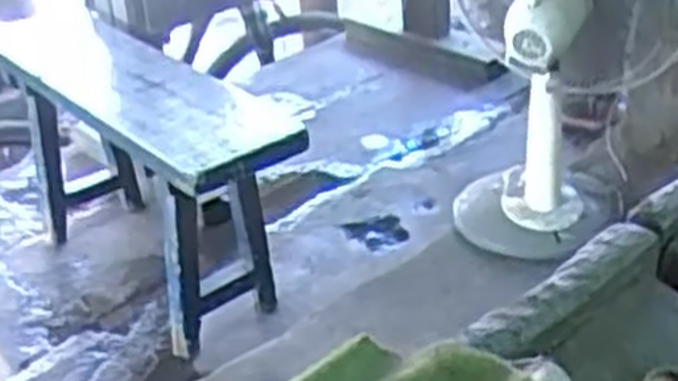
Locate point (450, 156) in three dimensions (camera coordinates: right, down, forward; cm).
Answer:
(26.8, -8.3, 247.4)

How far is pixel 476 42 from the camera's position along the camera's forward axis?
2.86m

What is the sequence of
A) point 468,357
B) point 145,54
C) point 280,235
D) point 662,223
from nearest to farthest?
point 468,357 < point 662,223 < point 145,54 < point 280,235

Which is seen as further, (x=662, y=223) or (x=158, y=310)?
(x=158, y=310)

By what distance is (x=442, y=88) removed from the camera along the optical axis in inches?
113.71

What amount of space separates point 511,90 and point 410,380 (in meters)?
2.47

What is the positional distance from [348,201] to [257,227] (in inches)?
10.33

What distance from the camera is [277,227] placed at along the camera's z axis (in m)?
2.39

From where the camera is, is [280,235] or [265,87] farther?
[265,87]

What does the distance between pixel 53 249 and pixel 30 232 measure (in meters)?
0.08

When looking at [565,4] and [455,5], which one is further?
[455,5]

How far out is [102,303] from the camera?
2193mm

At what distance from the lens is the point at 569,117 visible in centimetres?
232.2

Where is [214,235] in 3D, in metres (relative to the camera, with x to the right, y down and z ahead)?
(-0.283, 0.102, 2.372)

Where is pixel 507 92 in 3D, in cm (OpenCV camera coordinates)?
(43.9, -25.5, 267.9)

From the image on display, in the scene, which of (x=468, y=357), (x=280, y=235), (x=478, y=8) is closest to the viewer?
(x=468, y=357)

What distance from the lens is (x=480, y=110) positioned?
261.8cm

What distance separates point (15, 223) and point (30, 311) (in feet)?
1.28

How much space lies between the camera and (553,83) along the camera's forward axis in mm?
1672

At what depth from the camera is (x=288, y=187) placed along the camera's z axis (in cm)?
281.9

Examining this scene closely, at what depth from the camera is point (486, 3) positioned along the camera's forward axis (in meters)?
2.74

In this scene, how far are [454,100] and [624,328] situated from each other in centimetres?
259.8

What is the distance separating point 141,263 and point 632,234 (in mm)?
2003
